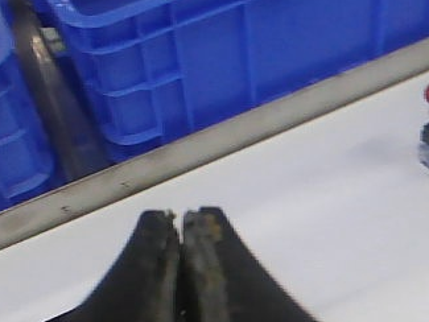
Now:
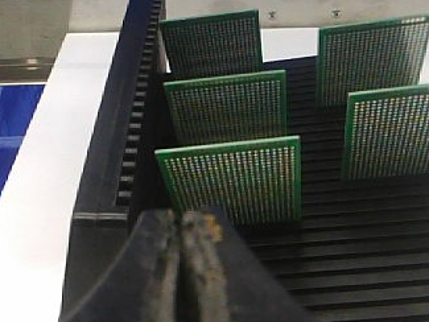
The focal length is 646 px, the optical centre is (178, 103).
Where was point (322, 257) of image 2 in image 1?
out of view
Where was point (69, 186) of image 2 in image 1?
out of view
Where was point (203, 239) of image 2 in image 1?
on the gripper
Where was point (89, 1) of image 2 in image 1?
out of view
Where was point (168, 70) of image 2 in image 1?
out of view
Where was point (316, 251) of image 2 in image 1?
out of view
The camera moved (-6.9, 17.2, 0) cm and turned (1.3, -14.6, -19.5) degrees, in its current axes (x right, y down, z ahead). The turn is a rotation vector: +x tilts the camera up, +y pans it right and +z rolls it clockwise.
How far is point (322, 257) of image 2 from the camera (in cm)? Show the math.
Same point in image 1: out of view, so can't triangulate
Estimated depth ≈ 30.4 cm
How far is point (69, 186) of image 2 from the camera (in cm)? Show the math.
Same point in image 1: out of view, so can't triangulate
Estimated depth ≈ 39.9 cm
